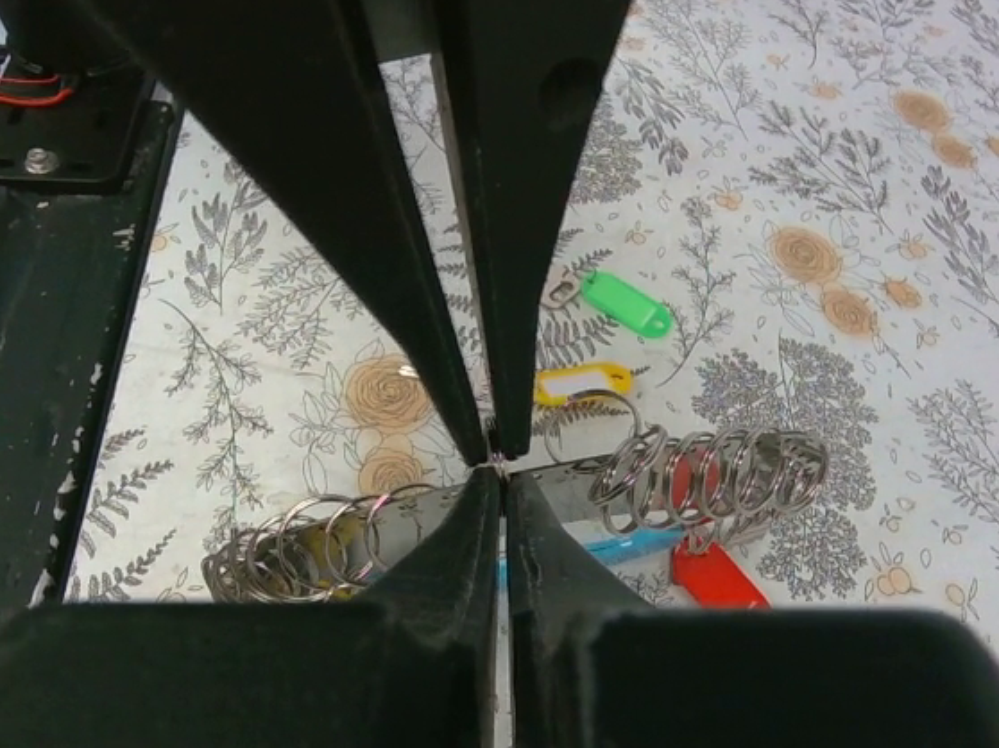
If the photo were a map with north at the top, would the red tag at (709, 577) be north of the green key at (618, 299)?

No

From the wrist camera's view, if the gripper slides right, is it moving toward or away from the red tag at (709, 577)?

Toward

